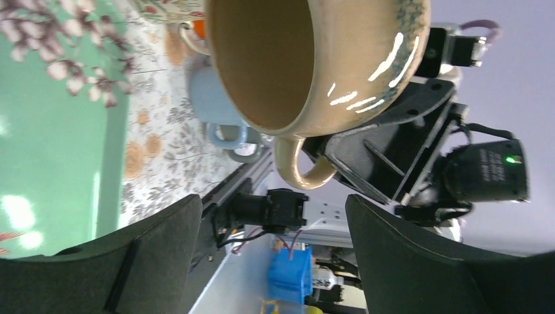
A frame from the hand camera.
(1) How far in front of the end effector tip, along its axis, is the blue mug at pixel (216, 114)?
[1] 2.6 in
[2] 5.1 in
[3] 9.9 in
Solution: 3
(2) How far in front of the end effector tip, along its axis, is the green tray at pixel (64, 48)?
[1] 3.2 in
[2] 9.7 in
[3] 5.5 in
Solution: 3
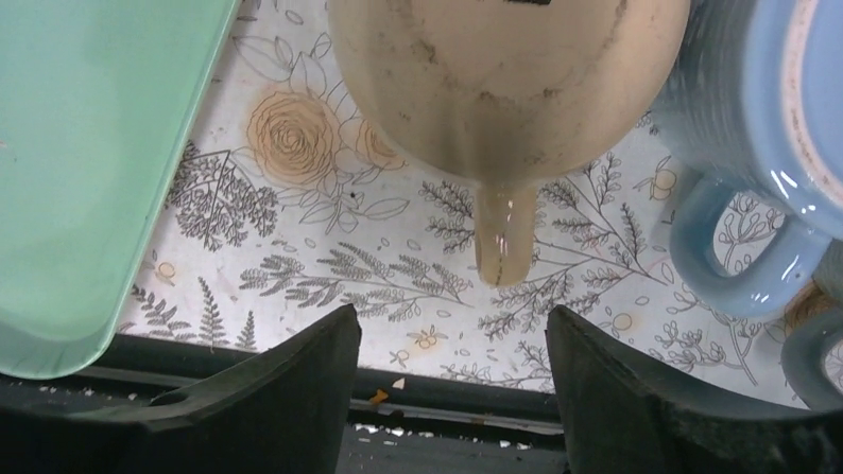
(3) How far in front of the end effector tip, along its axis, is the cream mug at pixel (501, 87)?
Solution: 0.6 in
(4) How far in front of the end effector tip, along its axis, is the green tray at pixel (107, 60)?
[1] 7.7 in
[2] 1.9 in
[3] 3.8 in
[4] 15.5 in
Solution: 3
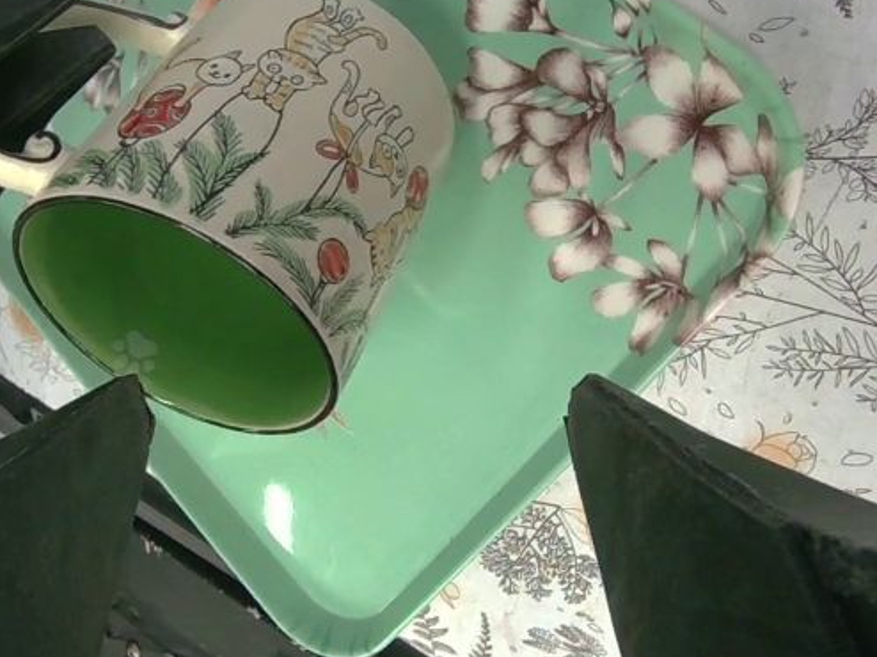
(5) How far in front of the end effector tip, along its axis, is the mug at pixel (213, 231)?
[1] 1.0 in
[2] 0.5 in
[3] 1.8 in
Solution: 3
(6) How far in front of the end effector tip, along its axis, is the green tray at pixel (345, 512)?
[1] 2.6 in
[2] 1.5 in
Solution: 1
